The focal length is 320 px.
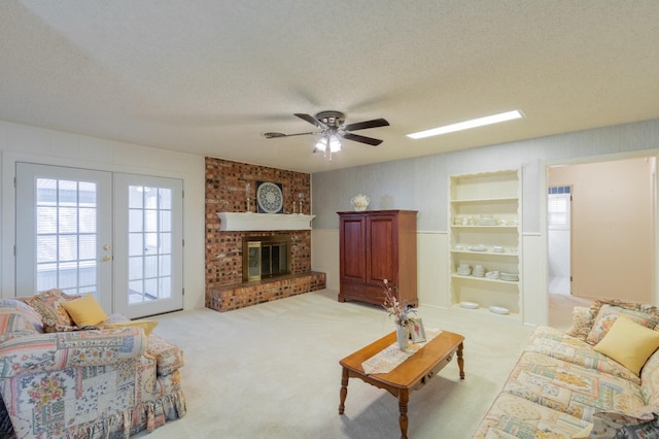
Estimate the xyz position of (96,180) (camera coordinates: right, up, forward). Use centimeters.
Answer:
(-306, 51, 416)

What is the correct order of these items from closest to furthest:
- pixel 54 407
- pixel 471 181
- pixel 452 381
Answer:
pixel 54 407 → pixel 452 381 → pixel 471 181

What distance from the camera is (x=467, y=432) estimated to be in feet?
6.84

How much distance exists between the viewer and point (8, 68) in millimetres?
2260

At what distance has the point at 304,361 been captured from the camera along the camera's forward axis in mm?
3137

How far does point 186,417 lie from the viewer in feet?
7.39

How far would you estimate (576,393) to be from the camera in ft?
6.08

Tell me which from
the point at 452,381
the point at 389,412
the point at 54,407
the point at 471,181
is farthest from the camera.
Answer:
the point at 471,181

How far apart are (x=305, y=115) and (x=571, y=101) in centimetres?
241

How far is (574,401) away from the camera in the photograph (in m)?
1.77

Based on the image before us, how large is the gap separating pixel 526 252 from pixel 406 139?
2.20 m

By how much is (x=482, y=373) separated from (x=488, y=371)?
0.08 m

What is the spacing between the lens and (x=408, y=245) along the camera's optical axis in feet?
16.6

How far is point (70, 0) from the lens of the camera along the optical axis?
157 centimetres

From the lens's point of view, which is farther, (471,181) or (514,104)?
(471,181)

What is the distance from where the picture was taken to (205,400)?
246cm

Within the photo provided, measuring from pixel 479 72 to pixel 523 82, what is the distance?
1.51ft

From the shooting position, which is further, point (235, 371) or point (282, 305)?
point (282, 305)

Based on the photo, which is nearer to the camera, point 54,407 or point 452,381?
point 54,407

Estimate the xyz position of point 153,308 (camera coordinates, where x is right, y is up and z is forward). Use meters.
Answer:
(-2.60, -1.32, 4.68)

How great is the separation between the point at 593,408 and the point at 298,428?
1.73m

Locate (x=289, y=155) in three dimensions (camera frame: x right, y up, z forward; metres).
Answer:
(-0.64, 1.04, 5.10)

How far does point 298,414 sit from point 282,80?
249 centimetres
